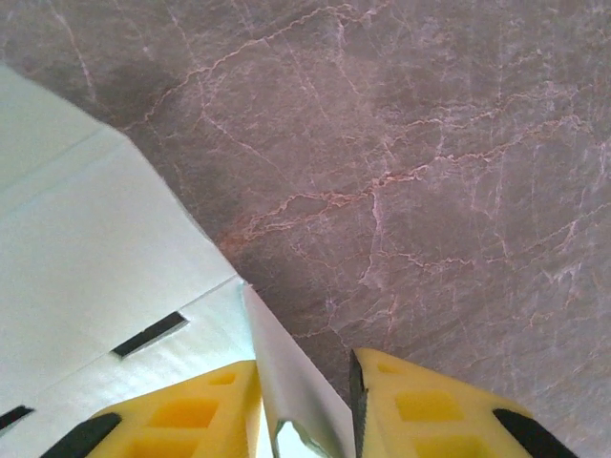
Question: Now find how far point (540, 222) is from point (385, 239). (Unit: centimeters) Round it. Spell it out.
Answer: ten centimetres

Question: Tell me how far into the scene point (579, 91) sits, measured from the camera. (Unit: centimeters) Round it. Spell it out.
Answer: eighteen centimetres

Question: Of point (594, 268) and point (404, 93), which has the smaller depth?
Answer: point (404, 93)

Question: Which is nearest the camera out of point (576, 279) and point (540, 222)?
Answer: point (540, 222)

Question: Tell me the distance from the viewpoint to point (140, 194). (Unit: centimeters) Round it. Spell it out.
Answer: eleven centimetres

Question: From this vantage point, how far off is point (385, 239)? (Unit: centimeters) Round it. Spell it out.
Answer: sixteen centimetres

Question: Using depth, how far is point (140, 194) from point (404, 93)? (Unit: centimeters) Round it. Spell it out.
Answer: ten centimetres

